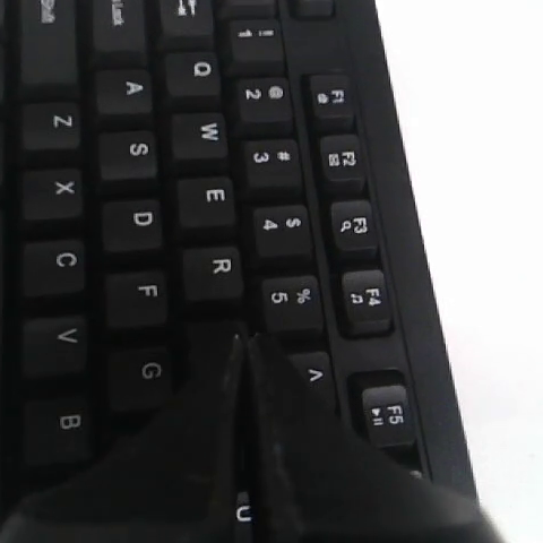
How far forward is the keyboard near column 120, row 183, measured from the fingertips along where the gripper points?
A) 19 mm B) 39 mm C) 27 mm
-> B
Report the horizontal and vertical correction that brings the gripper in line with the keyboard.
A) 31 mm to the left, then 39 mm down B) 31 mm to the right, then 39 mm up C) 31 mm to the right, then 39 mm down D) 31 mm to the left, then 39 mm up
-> D
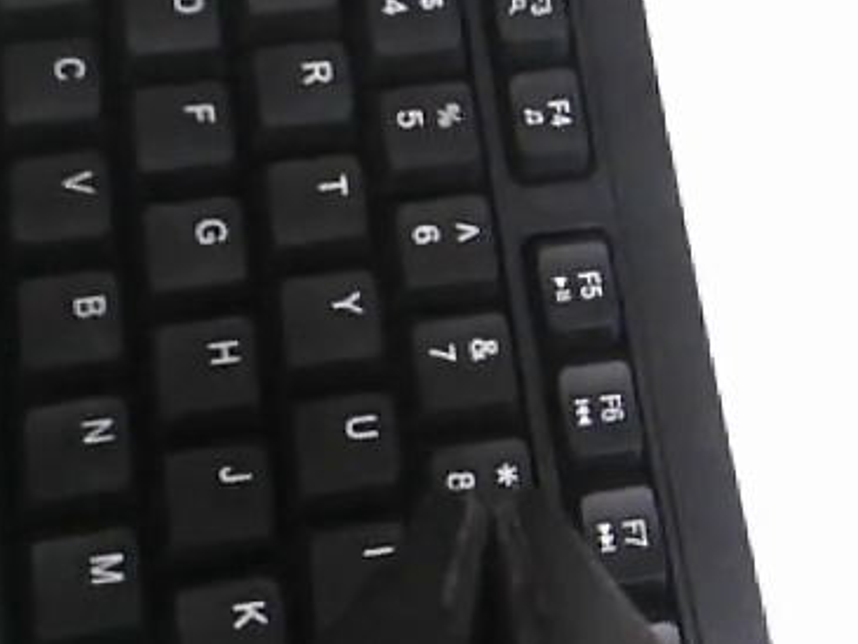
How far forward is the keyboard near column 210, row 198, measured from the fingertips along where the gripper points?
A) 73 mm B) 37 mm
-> A
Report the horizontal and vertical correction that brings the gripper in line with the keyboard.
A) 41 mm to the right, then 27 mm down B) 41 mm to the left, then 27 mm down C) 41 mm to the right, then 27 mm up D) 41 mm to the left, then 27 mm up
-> D
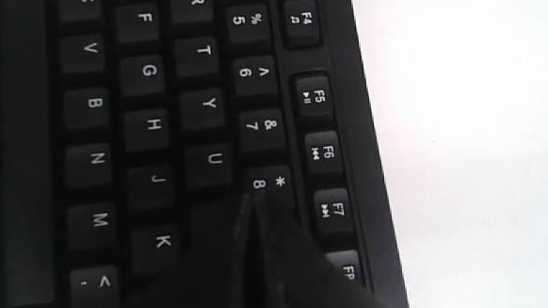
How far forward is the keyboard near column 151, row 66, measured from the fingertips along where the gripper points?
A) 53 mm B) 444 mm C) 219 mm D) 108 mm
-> A
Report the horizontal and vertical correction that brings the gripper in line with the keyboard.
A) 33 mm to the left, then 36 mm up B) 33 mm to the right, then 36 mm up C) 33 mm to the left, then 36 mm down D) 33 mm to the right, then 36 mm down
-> A
